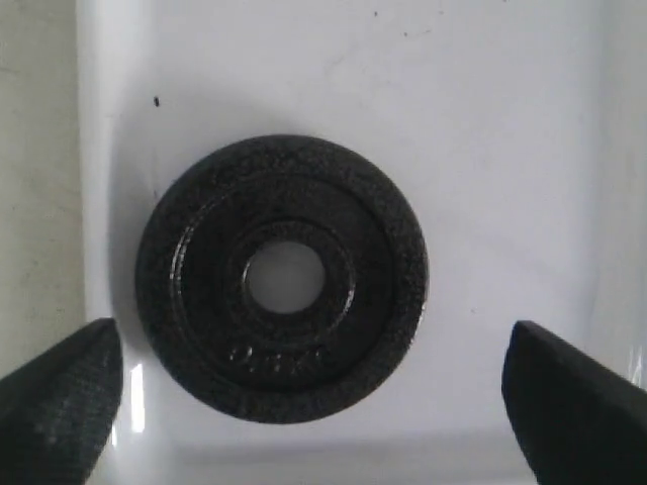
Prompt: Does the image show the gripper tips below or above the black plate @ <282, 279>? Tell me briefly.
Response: The gripper tips appear below the black plate @ <282, 279> in the image.

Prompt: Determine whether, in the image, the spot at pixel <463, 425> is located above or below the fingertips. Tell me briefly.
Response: In the image, the spot at pixel <463, 425> is below the fingertips.

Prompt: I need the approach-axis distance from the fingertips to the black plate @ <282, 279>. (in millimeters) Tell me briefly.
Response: Something like 45mm.

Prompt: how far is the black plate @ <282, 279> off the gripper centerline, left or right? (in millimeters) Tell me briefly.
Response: For the black plate @ <282, 279>: 12mm to the left.

